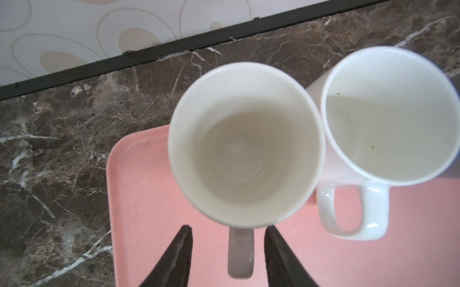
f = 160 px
> Does the pink tray seen at 414,257 need moving right or left to be centred horizontally in the frame?
Left.
> what's the camera-frame offset from the mug seen at 385,98 to the pink tray seen at 414,257 (left/right, up/down, forward/back)? Give it in centimeters.
Right by 6.8 centimeters / down by 13.8 centimeters / forward by 4.0 centimeters.
